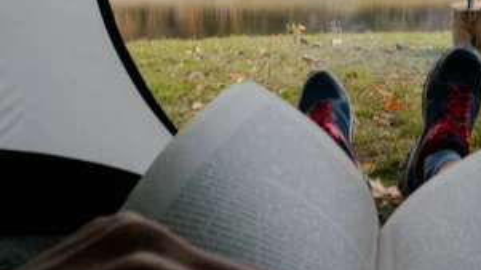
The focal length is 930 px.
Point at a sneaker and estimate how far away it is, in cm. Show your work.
Location: (446, 112)
Opposite edges: (409, 194), (473, 48)
Span in the image = √((473 − 409)² + (194 − 48)²) = 159 px
Physical span ≈ 25.0 cm
Distance from the camera = focal length × physical span ÷ span in the image = 930 × 25.0 ÷ 159 = 146.2 cm
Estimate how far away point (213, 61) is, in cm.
199.1
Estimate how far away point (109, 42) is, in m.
1.45
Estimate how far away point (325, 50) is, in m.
1.98
